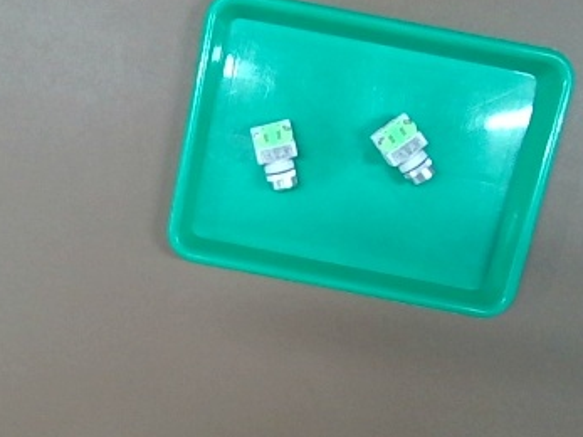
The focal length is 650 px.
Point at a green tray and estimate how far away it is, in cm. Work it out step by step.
Position in the image: (442, 242)
Edge pixels: (188, 120), (543, 188)
Span in pixels = sqrt((543 - 188)**2 + (188 - 120)**2) = 361 px
Real span ~ 33.5 cm
Distance from the camera = focal length * real span / span in pixels = 650 * 33.5 / 361 = 60.3 cm
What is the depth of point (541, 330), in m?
0.650
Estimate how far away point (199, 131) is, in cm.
61.4
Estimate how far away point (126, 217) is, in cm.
64.8
